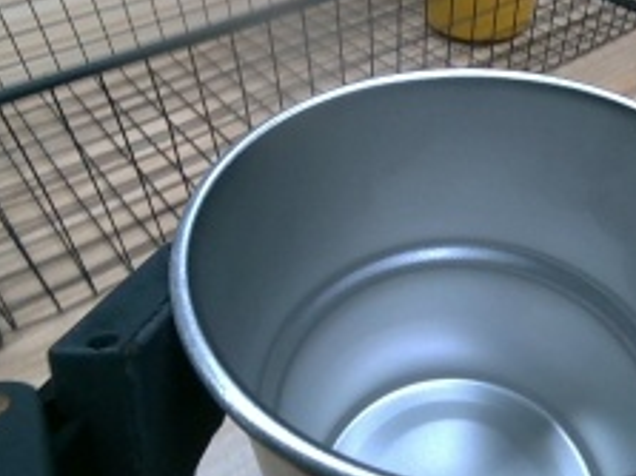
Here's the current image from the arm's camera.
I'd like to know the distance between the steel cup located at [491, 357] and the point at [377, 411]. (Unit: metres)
My estimate is 0.026 m.
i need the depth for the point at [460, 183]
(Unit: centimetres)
It's about 10.7 cm away.
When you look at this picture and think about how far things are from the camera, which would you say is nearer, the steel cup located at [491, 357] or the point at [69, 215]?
The steel cup located at [491, 357], it seems.
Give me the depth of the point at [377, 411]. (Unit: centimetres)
The point at [377, 411] sits about 12.6 cm away.
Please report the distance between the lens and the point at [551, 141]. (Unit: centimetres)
Looks like 9.6 cm.
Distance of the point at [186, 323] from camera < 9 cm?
yep
